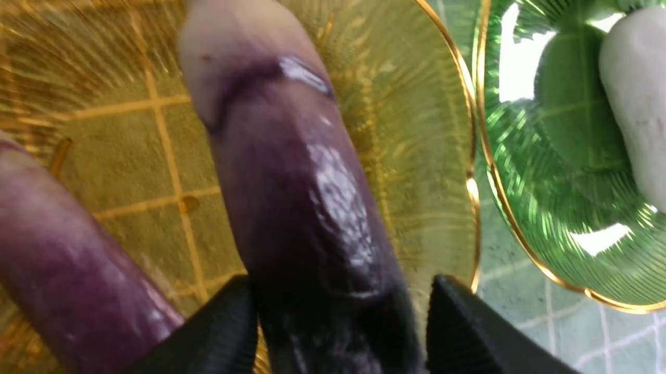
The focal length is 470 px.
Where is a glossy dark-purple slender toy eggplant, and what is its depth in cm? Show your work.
Pixel: (334, 302)
Endpoints: (226, 210), (362, 169)
Apparent size = sqrt((362 - 226)**2 + (210 - 169)**2) = 142 px
Real size ~ 3.2 cm
Depth = focal length * real size / apparent size = 470 * 3.2 / 142 = 10.6 cm
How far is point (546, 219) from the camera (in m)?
0.26
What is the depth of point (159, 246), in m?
0.20
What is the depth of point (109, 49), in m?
0.18
